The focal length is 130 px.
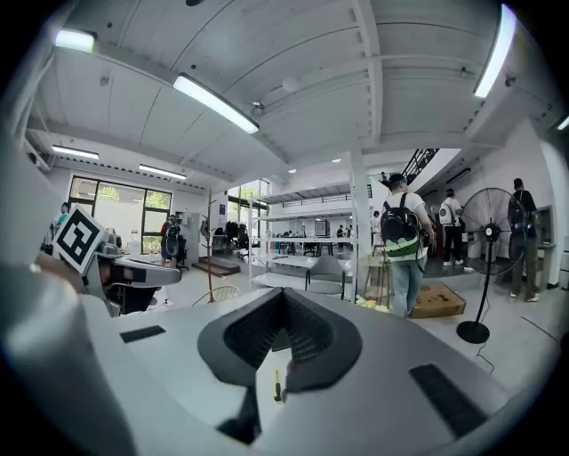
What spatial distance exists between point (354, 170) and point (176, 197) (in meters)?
5.595

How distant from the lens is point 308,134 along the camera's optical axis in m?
2.194

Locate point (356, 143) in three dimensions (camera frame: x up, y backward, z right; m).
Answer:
(1.535, -2.156, 1.338)

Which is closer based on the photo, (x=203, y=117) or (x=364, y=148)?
(x=203, y=117)

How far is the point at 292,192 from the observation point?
236.2cm

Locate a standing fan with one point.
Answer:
(487, 266)

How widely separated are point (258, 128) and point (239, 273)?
3392mm

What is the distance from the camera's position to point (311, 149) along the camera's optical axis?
266.7cm

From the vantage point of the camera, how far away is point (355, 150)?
7.141ft

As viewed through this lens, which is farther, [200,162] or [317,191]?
[200,162]

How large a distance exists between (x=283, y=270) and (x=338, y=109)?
3320mm

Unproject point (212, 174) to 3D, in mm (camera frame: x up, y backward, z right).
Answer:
(1434, -3398, -2067)

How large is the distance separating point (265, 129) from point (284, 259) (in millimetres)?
2407

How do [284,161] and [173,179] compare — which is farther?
[173,179]

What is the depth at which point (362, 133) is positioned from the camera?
2011 millimetres

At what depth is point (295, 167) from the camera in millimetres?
2993

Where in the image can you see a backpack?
[402,246]

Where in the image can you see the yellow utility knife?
(276,378)

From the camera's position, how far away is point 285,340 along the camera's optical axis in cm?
31.2

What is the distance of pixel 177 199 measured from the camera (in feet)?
13.532
